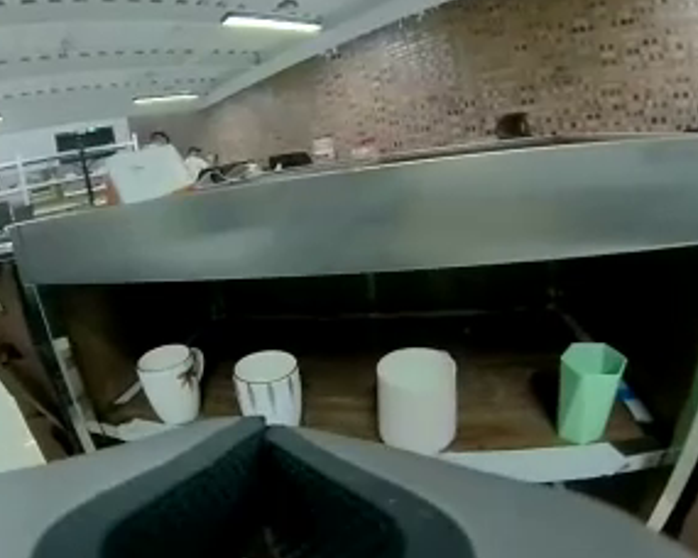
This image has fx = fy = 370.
### Does the gap between the lens and the green cup seen at (589, 390) exceed 0.78 meters? Write 1 for yes and 0 for no.
0

### I'd like the distance from the camera to pixel (552, 86).
2.87 meters

### How far into the scene is pixel (469, 96), counting from the camera?
3.30 meters

### Length of the straight line joining pixel (510, 368) and the green cup seen at (589, 390)?
0.18 meters

### Compute the depth of pixel (248, 211) in camera coordinates.
0.28 meters

### Depth reading at pixel (371, 130)?
3.99 meters

### Range to pixel (537, 434)?
0.39 meters

### Range to pixel (442, 106)?
3.47 meters

